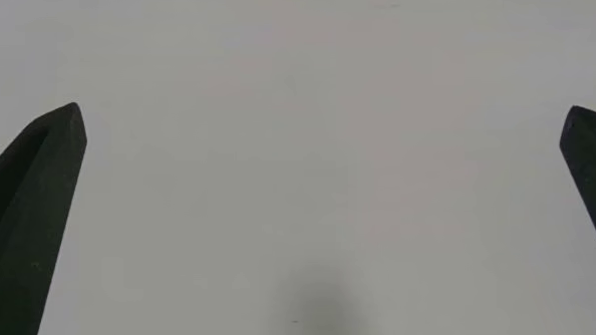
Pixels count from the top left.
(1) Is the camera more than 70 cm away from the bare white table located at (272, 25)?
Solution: Nope
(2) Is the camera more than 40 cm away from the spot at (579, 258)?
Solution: Nope
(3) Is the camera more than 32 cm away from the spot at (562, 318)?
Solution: Nope
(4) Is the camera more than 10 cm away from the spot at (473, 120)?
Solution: Yep
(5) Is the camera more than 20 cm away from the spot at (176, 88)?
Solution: Yep
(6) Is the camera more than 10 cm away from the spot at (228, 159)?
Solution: Yep
